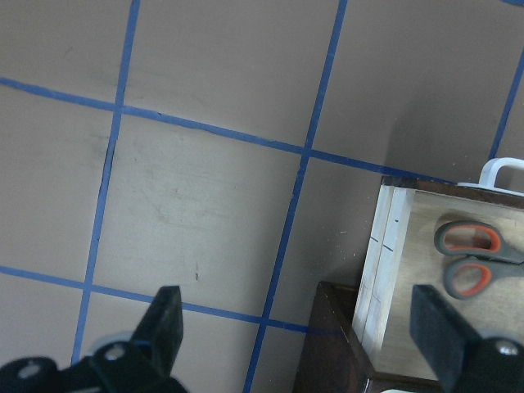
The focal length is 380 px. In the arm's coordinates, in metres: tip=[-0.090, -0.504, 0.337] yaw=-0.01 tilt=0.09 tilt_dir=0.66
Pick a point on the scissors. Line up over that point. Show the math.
Scissors: pixel (492, 259)
Where the gripper would land: (266, 186)
Offset right in the image ≈ 0.228 m
Offset up in the image ≈ -0.066 m
Image right, in the arm's axes = (cos(yaw), sin(yaw)) = (cos(-0.01), sin(-0.01)) = (1.000, -0.010)
Image up, in the arm's axes = (-sin(yaw), cos(yaw)) = (0.010, 1.000)
Move = offset right × image right + offset up × image up = 0.228 × (1.000, -0.010) + (-0.066) × (0.010, 1.000) = (0.227, -0.068) m
Target = tip + move = (-0.090, -0.504) + (0.227, -0.068) = (0.137, -0.572) m
Distance to move = √(0.227² + (-0.068)²) = 0.237 m
Lined up before the move (within 0.02 m)? 0.237 ≥ 0.02, so no
